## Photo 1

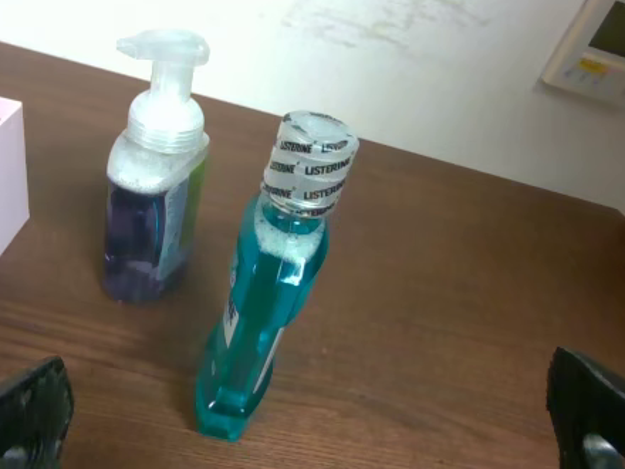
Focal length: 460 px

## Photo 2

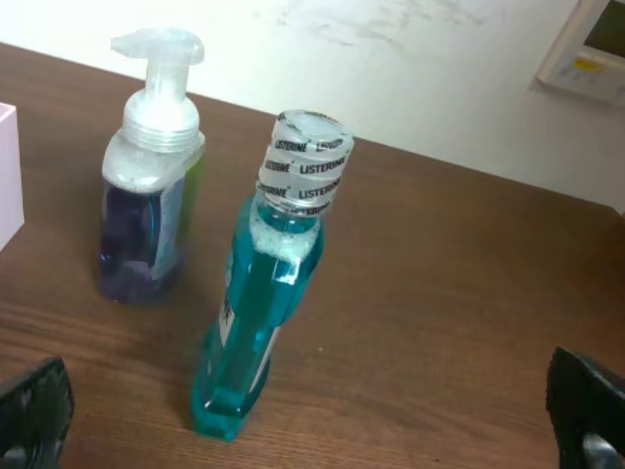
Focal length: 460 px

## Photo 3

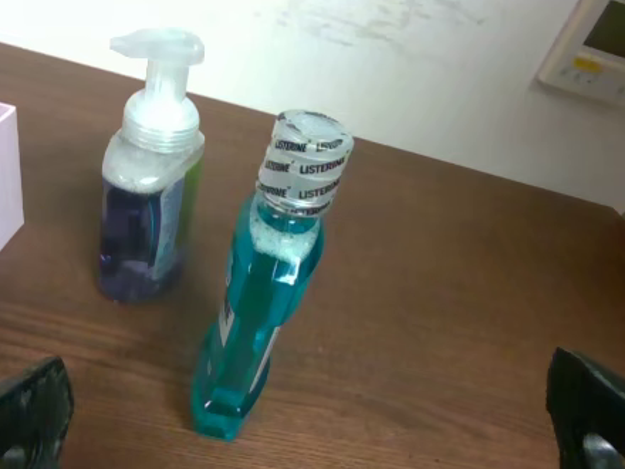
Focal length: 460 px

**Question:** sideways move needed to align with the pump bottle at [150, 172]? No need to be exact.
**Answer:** 78 millimeters left

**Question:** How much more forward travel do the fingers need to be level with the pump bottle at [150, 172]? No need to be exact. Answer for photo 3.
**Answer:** Around 166 millimeters

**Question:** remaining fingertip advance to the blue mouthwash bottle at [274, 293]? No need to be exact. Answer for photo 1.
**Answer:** Around 86 millimeters

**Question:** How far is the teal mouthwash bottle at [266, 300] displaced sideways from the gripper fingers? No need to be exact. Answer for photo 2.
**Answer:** 11 millimeters left

